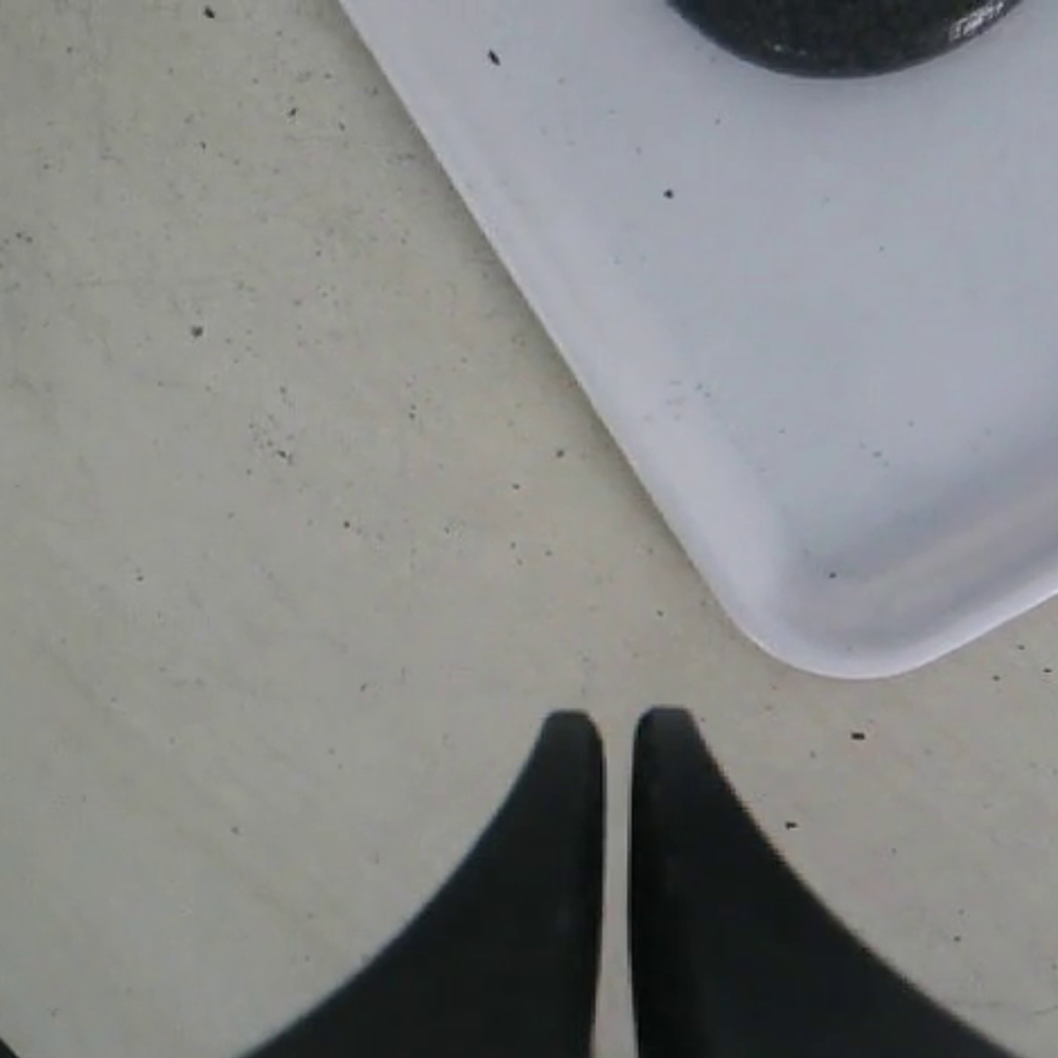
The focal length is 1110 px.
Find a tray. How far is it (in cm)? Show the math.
Pixel: (926, 337)
Opposite edges: (847, 82), (847, 675)
Size in the image = 675 - 82 = 593 px
Actual size ≈ 12.2 cm
Distance = focal length · actual size / size in the image = 1110 · 12.2 / 593 = 22.8 cm
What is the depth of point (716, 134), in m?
0.232
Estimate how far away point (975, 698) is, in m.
0.239
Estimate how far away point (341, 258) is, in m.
0.251
